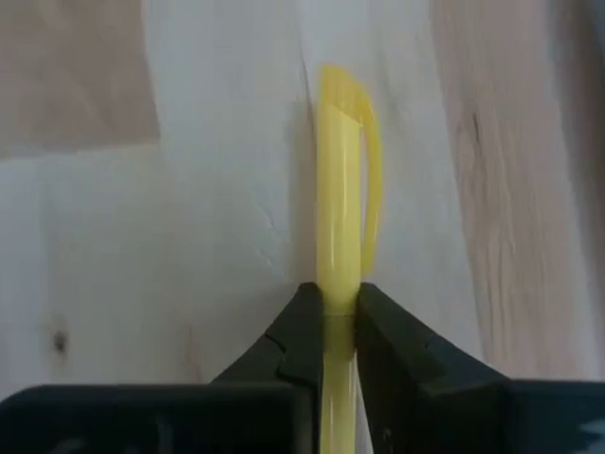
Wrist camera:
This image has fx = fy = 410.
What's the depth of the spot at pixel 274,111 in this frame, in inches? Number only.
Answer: 4.7
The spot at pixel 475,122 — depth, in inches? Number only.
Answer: 5.2
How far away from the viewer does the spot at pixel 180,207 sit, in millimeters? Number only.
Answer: 112
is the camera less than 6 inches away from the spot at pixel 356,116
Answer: yes
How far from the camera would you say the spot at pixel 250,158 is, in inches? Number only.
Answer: 4.6
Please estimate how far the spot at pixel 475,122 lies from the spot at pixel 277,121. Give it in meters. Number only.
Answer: 0.065
